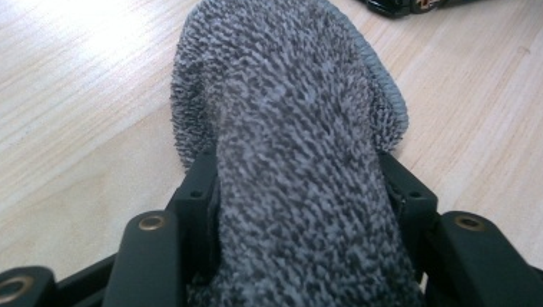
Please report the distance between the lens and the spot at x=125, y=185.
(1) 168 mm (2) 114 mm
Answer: 2
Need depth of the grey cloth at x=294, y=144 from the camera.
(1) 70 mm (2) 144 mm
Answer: 1
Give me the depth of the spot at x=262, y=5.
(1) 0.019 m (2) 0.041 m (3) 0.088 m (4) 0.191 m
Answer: 3
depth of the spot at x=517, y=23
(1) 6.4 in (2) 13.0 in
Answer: 1
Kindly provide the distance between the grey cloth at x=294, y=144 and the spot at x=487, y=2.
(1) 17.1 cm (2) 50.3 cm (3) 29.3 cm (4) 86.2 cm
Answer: 1
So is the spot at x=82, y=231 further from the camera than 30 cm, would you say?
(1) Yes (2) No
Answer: 2
